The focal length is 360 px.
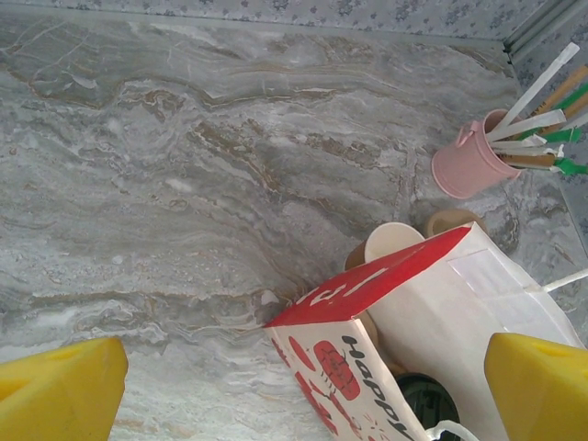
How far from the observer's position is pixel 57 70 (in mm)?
450

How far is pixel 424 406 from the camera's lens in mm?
335

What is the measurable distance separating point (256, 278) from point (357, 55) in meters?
0.42

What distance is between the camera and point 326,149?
1.758ft

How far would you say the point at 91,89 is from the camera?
17.94 inches

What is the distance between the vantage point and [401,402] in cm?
18.7

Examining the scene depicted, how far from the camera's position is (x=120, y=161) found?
1.442ft

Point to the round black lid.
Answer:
[429, 406]

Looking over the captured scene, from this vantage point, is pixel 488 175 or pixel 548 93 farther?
pixel 548 93

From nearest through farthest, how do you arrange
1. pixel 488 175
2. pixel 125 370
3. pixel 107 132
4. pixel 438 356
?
pixel 125 370
pixel 438 356
pixel 107 132
pixel 488 175

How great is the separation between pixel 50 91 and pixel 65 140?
0.07 m

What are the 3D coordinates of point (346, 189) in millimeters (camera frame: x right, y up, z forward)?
(70, 46, 525)

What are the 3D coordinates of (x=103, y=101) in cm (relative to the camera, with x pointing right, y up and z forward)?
(-24.9, 15.2, 45.6)

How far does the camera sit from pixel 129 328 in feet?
1.27

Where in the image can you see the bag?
(441, 304)

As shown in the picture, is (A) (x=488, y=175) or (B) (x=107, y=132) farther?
(A) (x=488, y=175)

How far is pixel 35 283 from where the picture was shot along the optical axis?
37.5cm

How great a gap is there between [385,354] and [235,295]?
0.20 meters

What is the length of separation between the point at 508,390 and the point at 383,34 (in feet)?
2.26
